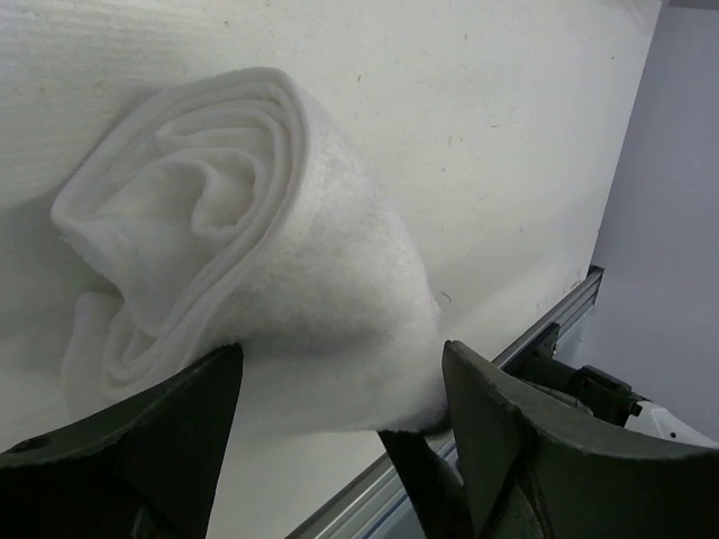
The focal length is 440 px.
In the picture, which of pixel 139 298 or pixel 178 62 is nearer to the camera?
pixel 139 298

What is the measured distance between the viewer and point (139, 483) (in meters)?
0.078

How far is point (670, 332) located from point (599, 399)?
13.36 inches

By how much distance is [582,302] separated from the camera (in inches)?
29.07

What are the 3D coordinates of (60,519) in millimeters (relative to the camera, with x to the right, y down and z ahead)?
(-41, 33, 58)

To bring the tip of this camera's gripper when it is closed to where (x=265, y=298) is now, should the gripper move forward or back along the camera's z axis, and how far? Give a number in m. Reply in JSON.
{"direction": "back", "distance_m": 0.020}

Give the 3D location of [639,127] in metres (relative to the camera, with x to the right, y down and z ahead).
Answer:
(0.416, -0.222, 0.660)

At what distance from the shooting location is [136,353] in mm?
148

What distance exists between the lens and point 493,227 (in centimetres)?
40.2

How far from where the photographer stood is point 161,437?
0.286 feet

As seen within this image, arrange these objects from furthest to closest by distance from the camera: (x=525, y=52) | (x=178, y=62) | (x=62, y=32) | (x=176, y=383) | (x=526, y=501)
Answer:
(x=525, y=52)
(x=178, y=62)
(x=62, y=32)
(x=176, y=383)
(x=526, y=501)

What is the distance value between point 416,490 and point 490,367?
11.0 centimetres

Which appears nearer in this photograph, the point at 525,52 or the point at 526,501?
the point at 526,501

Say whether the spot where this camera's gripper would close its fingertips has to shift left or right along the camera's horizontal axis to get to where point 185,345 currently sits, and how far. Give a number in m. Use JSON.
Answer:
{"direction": "left", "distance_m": 0.045}

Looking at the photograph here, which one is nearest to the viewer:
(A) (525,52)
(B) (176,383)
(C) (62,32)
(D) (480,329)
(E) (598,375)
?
(B) (176,383)

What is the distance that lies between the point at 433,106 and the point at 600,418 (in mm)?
413

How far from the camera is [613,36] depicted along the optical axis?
0.470 metres

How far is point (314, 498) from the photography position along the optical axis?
0.328 m

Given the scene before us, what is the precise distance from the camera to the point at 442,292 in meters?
0.369

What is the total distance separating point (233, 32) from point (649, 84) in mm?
682

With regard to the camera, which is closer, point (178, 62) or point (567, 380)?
point (178, 62)

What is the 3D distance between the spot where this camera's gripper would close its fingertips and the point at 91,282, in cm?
9.9

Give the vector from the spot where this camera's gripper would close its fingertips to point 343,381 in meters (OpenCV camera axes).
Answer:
(0.000, 0.014, 0.008)

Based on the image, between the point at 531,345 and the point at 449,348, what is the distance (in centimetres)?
49.7

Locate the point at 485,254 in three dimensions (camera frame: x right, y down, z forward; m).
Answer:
(0.111, -0.018, 0.408)

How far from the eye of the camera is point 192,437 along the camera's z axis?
0.103 m

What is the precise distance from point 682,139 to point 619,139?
106 mm
